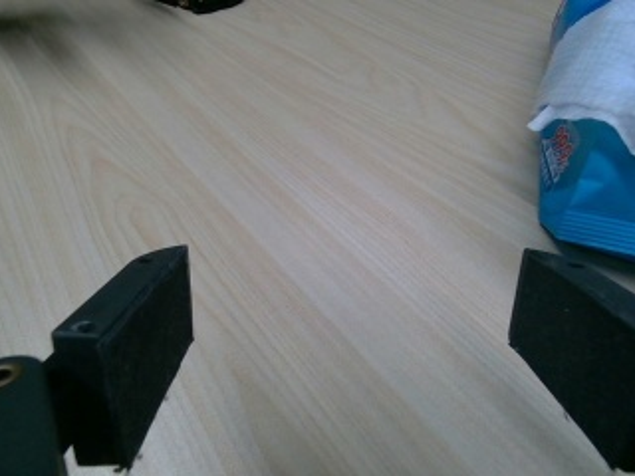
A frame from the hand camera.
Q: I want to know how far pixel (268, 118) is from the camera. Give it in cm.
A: 25.6
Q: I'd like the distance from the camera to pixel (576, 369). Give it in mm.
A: 80
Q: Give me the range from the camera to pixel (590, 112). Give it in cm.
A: 14.7
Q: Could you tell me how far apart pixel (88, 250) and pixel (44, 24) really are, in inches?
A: 11.1
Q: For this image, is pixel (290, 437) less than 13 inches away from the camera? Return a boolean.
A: true
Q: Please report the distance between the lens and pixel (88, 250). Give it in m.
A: 0.189
